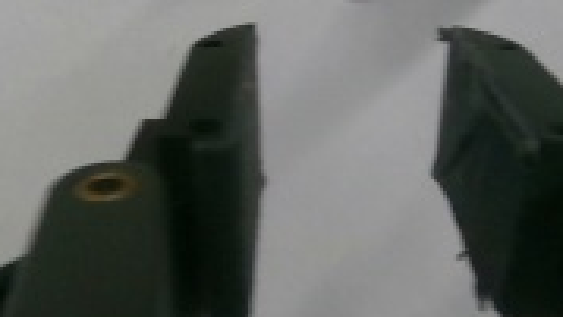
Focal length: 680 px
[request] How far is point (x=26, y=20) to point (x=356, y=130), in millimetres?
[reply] 104
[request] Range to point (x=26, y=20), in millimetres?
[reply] 205
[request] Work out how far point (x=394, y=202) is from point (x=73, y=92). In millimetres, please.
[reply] 94
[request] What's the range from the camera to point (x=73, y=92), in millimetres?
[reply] 192
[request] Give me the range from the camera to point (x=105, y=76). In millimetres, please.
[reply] 195
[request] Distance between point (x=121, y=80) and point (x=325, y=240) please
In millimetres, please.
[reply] 75
